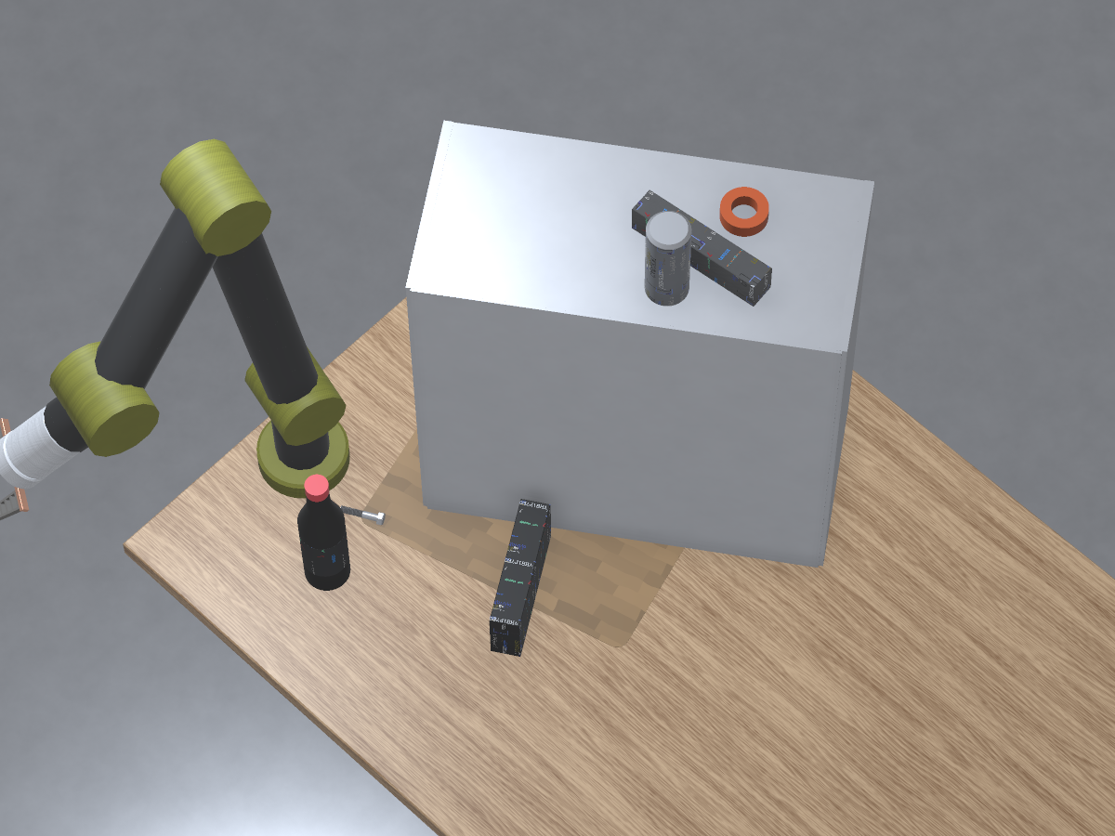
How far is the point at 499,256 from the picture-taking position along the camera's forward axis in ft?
15.115

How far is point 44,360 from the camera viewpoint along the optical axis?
618.4 centimetres

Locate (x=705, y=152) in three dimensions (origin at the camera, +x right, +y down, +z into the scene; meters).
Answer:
(0.244, -0.436, 6.370)

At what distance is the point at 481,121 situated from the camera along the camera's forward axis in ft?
21.011

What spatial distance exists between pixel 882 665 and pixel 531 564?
1.533 feet

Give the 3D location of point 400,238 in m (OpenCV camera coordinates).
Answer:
(-0.256, -0.292, 6.293)

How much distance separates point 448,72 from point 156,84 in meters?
0.486

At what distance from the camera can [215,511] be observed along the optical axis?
5061 mm

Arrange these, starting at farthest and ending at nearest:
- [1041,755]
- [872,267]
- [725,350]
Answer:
[872,267] > [1041,755] > [725,350]

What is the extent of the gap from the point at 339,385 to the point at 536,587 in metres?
0.409

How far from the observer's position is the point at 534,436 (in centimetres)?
483.9

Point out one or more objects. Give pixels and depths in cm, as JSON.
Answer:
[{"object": "can", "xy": [667, 258], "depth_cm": 447.4}, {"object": "box", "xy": [520, 578], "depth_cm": 491.0}]

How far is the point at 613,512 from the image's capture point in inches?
195.98

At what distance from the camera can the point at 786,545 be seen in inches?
195.85

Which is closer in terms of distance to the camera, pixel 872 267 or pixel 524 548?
pixel 524 548

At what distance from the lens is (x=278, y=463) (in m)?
5.056

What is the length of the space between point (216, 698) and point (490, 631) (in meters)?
1.085

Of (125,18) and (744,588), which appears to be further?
(125,18)
